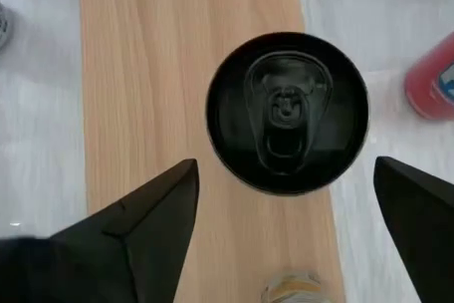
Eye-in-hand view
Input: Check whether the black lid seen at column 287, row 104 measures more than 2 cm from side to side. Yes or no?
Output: Yes
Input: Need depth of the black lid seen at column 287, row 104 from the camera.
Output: Roughly 109 mm.
